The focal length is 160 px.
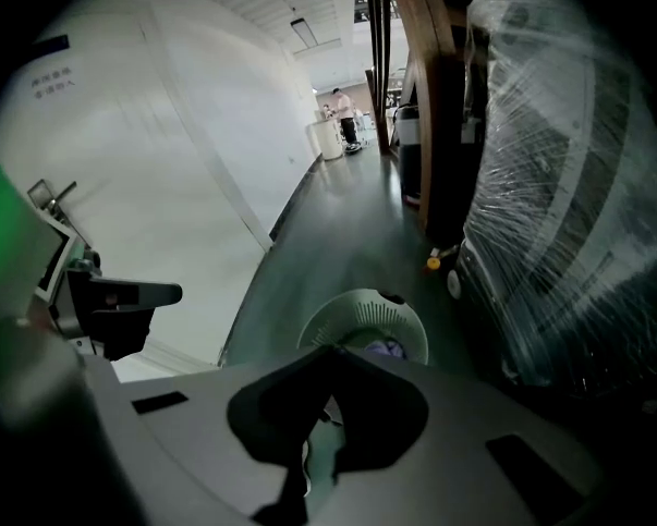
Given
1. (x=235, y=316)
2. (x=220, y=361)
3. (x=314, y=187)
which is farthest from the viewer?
(x=314, y=187)

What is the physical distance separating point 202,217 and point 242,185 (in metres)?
0.444

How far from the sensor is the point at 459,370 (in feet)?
1.449

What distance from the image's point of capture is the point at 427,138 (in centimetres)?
58.6

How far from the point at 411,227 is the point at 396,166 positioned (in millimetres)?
1320

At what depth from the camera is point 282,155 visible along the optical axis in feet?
5.544

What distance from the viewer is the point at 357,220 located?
4.052 ft

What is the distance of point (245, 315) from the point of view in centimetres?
92.9

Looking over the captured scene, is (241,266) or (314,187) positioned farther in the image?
(314,187)

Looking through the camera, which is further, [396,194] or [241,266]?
[396,194]

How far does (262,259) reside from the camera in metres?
1.244

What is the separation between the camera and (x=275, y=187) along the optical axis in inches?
58.96

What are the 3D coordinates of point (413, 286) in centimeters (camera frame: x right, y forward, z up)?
(41.3, 74.1, -11.6)

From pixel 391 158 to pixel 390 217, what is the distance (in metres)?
1.562

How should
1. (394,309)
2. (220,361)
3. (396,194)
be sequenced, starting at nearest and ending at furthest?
1. (394,309)
2. (220,361)
3. (396,194)

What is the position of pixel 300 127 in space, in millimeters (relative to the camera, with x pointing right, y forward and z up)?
(-479, 2276, 2235)

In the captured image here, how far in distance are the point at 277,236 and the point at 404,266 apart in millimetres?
1080

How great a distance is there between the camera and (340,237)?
1.152 m

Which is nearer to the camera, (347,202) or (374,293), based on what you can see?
(374,293)

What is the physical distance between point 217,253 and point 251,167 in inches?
30.77

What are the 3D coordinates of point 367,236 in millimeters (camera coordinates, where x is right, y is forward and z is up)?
(262, 1078, 176)

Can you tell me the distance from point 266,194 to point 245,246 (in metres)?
0.557

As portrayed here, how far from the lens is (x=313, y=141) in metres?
2.868
